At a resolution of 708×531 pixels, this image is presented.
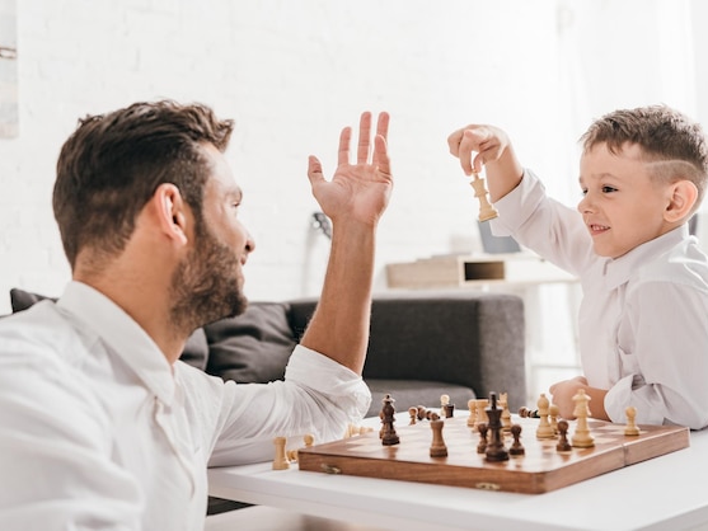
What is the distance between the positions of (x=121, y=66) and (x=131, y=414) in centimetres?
311

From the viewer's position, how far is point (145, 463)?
1.14m

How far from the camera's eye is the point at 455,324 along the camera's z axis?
3604 millimetres

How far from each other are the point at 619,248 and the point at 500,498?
0.84 meters

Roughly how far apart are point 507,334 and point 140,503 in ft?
8.89

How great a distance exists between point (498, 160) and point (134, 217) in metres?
0.98

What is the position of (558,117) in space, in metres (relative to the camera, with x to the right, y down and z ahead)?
(1.22, -0.89, 5.94)

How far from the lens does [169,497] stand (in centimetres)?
116

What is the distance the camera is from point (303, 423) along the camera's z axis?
1573 mm

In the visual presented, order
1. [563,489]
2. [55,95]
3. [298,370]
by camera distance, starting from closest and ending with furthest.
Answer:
[563,489]
[298,370]
[55,95]

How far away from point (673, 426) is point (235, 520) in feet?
2.33

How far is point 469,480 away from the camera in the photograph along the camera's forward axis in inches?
46.4

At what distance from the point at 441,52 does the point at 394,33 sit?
0.36 metres

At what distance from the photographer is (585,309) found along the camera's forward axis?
186 centimetres

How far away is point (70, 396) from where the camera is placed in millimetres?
1020

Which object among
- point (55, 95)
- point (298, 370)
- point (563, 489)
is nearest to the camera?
point (563, 489)

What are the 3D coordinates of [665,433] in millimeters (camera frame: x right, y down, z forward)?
(435, 235, 1383)

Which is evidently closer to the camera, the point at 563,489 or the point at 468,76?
the point at 563,489

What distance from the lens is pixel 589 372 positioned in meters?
1.82

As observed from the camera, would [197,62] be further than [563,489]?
Yes

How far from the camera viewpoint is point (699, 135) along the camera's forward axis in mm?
1875

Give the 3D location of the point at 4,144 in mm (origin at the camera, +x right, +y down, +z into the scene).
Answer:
(-1282, -445, 3674)
